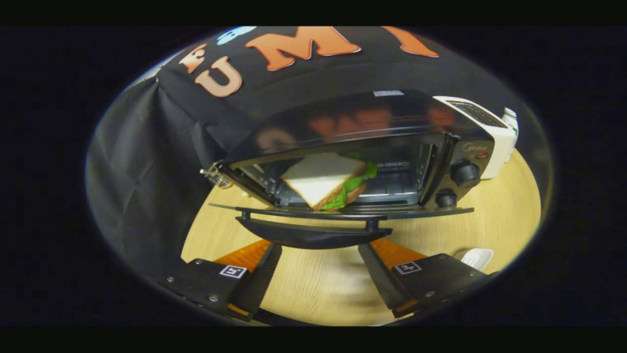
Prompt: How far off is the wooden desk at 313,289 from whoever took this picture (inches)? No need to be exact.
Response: 9 inches

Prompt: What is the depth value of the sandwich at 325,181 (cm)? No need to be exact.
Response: 28 centimeters

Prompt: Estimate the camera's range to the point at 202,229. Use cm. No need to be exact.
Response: 48 centimeters

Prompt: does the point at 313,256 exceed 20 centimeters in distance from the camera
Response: yes

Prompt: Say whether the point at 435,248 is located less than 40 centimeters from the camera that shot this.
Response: yes

